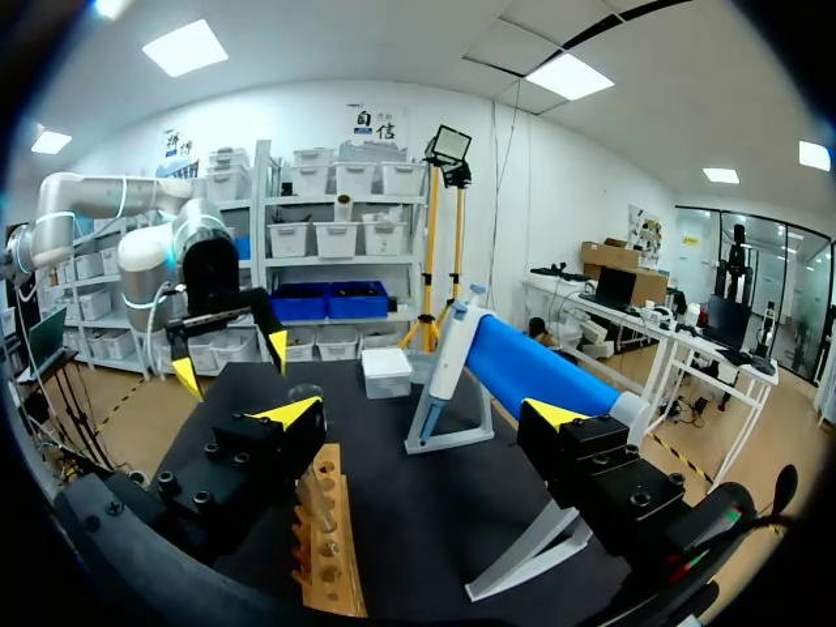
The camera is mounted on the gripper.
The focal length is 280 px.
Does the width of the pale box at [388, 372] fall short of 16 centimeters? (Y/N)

Y

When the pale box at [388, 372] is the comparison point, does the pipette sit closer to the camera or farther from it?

closer

